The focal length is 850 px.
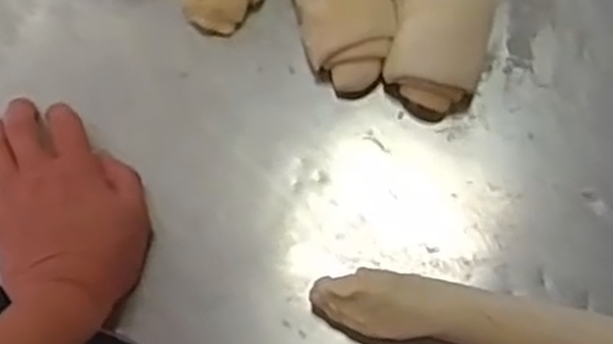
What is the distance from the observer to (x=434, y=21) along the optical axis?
0.624 metres

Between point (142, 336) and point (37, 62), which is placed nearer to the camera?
point (142, 336)

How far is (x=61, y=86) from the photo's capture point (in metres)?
0.659

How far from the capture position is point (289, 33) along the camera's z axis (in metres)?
0.660

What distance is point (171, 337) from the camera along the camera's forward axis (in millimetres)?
572

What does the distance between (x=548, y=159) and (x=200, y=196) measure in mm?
249

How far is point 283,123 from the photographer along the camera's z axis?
0.628 m

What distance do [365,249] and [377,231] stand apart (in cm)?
1.6

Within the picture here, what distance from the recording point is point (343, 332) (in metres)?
0.563

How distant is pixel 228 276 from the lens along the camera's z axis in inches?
23.05

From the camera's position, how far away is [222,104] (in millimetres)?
637

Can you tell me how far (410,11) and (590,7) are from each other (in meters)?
0.147

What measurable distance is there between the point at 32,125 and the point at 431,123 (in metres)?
0.278

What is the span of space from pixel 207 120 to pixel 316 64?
90 millimetres

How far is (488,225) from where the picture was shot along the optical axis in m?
0.589

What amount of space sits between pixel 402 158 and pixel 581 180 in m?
0.129

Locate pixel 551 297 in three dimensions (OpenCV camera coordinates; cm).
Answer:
(16.8, 8.6, 56.9)

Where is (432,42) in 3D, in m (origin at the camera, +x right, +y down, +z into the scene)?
(0.093, -0.094, 0.625)

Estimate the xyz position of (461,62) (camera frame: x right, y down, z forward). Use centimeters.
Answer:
(11.5, -8.0, 63.0)

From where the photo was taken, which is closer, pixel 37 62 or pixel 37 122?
pixel 37 122
